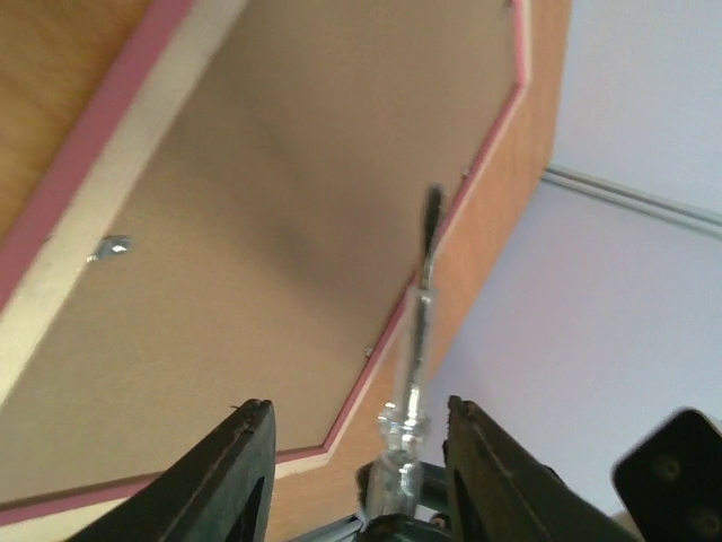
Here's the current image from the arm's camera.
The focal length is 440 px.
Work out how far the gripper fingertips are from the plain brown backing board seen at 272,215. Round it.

15 cm

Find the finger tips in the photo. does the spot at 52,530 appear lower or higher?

lower

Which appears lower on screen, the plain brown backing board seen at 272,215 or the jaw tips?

the jaw tips

